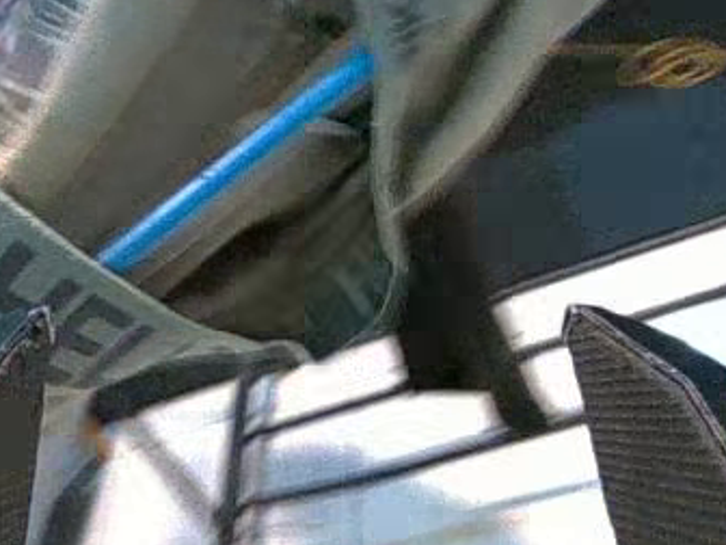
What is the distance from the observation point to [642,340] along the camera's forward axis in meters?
0.11

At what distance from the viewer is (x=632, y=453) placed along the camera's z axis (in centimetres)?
10.7

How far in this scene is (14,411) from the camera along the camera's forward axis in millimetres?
93

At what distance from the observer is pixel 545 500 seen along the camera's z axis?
880 millimetres

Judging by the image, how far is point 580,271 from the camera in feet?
3.49

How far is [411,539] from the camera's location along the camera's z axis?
0.91 meters

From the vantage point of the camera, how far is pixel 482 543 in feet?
2.88

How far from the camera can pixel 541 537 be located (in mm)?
865
